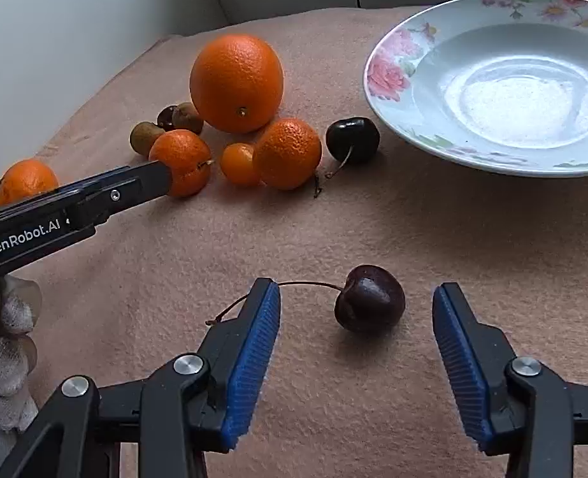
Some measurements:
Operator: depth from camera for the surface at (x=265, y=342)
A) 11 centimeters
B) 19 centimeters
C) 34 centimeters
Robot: A
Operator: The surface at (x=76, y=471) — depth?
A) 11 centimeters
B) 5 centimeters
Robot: B
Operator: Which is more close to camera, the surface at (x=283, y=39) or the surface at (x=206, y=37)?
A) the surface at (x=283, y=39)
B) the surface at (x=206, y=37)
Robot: A
